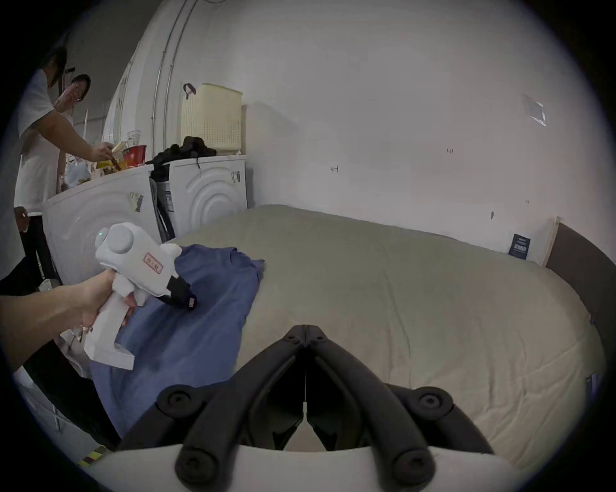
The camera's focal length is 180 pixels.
In camera coordinates, the surface at (x=238, y=278) has a depth of forty-two centimetres.
The camera's distance to the surface at (x=276, y=153) comes out to one hundred eleven centimetres.
The difference in camera distance, the surface at (x=326, y=147) minus the surface at (x=431, y=135), is twenty-eight centimetres.
